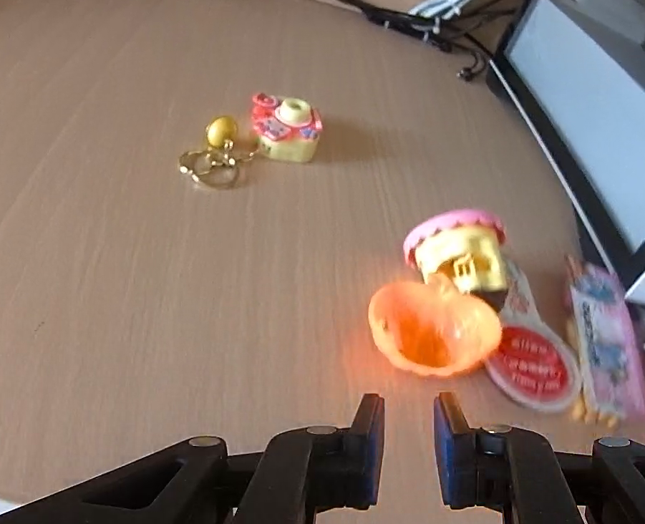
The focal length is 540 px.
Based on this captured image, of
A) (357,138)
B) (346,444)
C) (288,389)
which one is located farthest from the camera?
(357,138)

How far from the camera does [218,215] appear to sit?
0.28 meters

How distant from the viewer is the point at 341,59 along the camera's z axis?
46.4cm

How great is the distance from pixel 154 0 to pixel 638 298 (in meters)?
0.49

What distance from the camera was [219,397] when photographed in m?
0.21

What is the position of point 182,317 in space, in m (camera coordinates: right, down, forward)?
(-0.062, 0.023, 0.230)

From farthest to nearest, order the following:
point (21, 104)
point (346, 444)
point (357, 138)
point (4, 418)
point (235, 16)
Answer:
point (235, 16), point (357, 138), point (21, 104), point (4, 418), point (346, 444)

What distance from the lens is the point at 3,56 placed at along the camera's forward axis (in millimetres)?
334

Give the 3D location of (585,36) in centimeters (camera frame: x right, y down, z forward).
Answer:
(21.3, -19.5, 38.7)

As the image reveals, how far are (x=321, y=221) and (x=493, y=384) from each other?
0.419 feet

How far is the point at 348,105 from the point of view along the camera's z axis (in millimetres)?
406

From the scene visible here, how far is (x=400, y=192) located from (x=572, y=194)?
14.0 centimetres

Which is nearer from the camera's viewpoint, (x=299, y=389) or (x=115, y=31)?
(x=299, y=389)

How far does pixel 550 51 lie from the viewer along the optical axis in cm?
44.0

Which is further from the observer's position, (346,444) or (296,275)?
(296,275)

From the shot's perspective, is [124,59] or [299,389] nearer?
[299,389]

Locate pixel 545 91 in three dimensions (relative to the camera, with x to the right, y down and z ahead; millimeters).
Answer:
(195, -156, 440)

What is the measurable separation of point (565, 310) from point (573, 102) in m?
0.20

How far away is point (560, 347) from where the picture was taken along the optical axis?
0.860ft

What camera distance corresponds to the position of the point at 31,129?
0.29 metres

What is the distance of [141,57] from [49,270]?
220 millimetres

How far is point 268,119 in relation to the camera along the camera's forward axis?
1.061ft

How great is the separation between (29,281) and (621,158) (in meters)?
0.36
